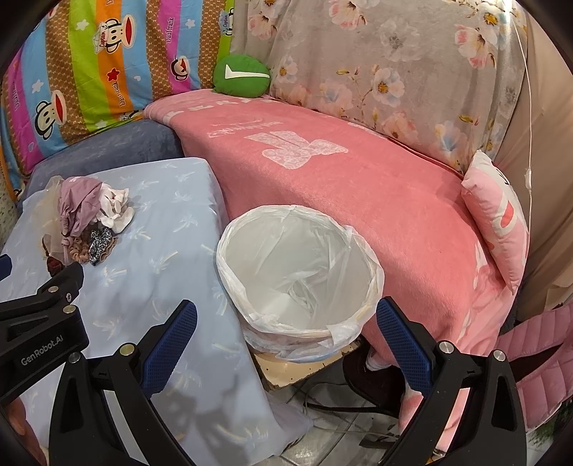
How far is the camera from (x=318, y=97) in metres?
0.959

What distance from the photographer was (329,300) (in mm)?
459

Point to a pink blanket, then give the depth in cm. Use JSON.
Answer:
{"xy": [358, 186], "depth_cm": 47.4}

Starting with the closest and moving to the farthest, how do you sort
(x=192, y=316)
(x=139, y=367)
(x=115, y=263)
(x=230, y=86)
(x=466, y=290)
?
1. (x=139, y=367)
2. (x=192, y=316)
3. (x=115, y=263)
4. (x=466, y=290)
5. (x=230, y=86)

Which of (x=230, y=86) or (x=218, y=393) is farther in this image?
(x=230, y=86)

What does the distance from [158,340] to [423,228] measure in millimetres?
476

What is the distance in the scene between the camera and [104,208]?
276 millimetres

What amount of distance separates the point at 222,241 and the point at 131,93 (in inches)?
42.27

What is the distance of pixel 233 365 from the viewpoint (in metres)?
0.219

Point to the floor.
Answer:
(333,412)

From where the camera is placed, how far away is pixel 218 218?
40.8 centimetres

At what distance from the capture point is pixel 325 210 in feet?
1.348

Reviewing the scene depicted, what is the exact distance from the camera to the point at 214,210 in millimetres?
411

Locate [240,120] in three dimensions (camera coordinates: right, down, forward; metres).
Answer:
(-0.173, -0.435, 0.704)

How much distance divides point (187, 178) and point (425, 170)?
74.9cm

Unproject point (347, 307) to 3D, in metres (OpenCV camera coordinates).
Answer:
(0.108, 0.120, 0.381)

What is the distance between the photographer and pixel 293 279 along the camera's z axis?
521 millimetres

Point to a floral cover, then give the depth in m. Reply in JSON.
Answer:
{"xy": [376, 72], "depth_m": 0.681}

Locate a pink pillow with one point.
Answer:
(498,219)

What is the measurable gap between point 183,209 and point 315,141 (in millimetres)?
446

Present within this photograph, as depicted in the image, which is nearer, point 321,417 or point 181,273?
point 181,273
